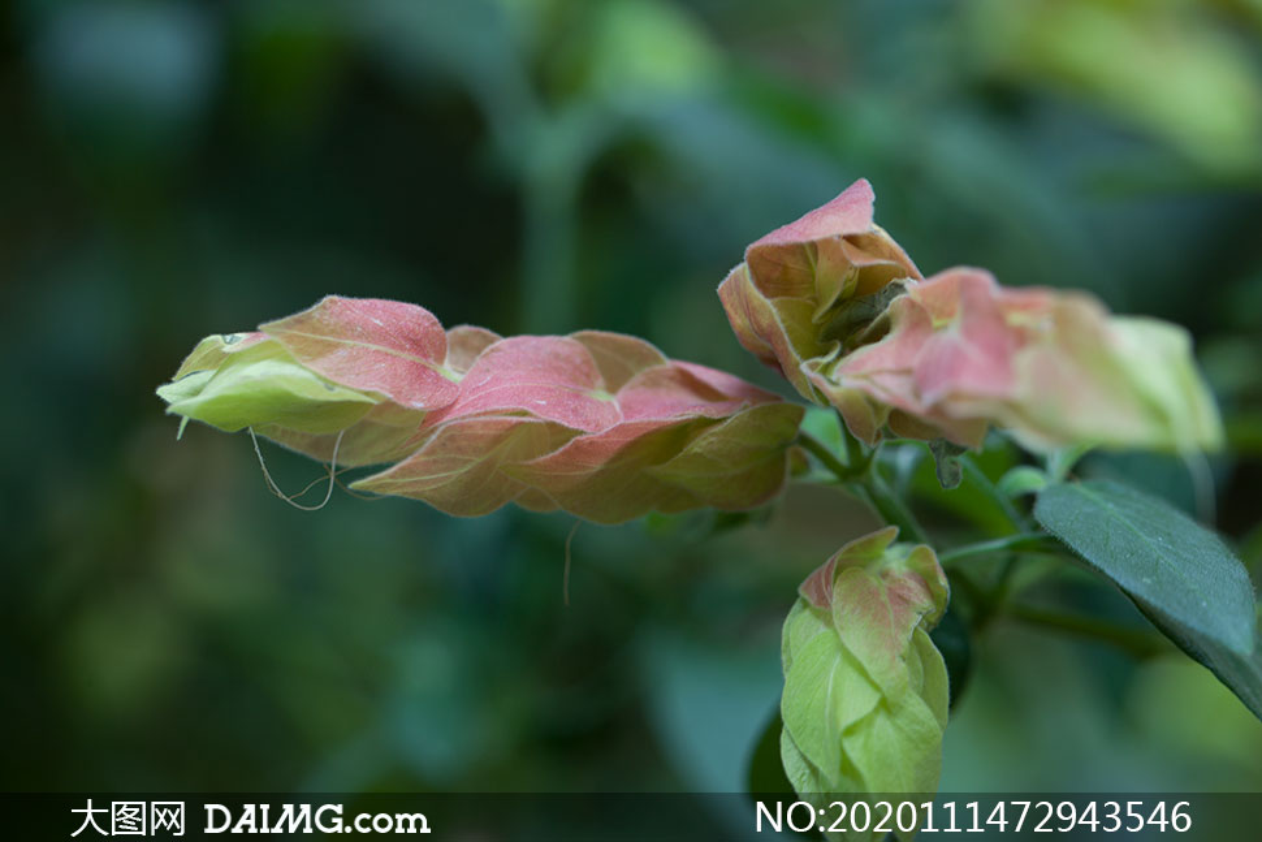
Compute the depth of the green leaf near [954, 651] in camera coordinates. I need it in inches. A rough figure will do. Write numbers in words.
Eight inches
